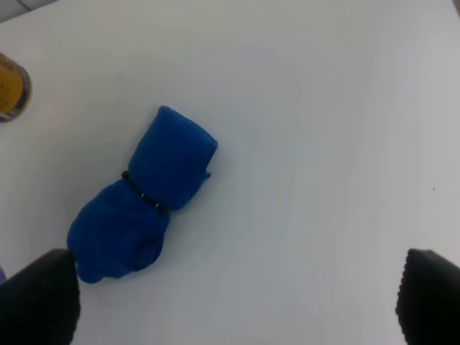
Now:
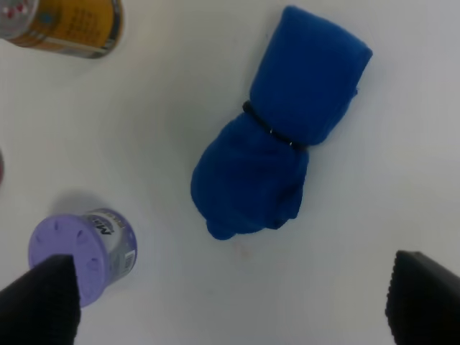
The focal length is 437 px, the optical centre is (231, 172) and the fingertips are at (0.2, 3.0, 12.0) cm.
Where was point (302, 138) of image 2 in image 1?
[165, 201]
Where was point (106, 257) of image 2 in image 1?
out of view
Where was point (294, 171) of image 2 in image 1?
[157, 227]
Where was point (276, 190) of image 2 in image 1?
[140, 239]
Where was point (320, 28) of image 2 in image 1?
[182, 123]
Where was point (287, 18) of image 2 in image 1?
[160, 113]
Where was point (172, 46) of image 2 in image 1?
[70, 122]
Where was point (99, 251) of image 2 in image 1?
out of view
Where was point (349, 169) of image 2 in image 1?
[201, 233]
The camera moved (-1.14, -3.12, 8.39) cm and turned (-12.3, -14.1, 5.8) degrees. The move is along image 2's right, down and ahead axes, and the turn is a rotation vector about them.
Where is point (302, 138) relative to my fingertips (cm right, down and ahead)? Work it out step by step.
Same point in image 1: (165, 201)
Lens distortion: small
With the camera's turn undone = (165, 201) rotated by (12.3, 14.1, -5.8) degrees = (272, 108)
Disparity in x = 272 - 302 = -30 px
Pixels from centre = 272 - 231 = 41 px
Depth = (focal length * move right - pixels from centre * move ahead) / disparity = (437 * (-1.14) - 41 * 8.39) / (-30) = (-498.18 - 343.99) / (-30) = -842.17 / (-30) = 28.1 cm
Right of the camera = (x - centre x) * depth / focal length = (302 - 231) * 28.1 / 437 = 4.6 cm
Down from the camera = (y - centre y) * depth / focal length = (138 - 172) * 28.1 / 437 = -2.2 cm
Offset = (right, down, depth) - fingertips = (4.6, -2.2, 28.1) - (0.2, 3.0, 12.0) = (4.4, -5.2, 16.1) cm
Would closing now pinch that exact spot? no
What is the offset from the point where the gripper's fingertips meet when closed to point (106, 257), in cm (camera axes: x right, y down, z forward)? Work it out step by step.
Same point in image 1: out of view, so can't triangulate
Estimated depth ~ 33.2 cm
Right of the camera = (x - centre x) * depth / focal length = (106 - 231) * 33.2 / 437 = -9.5 cm
Down from the camera = (y - centre y) * depth / focal length = (257 - 172) * 33.2 / 437 = 6.5 cm
Offset = (right, down, depth) - fingertips = (-9.5, 6.5, 33.2) - (0.2, 3.0, 12.0) = (-9.7, 3.5, 21.2) cm
Would closing now pinch that exact spot? no
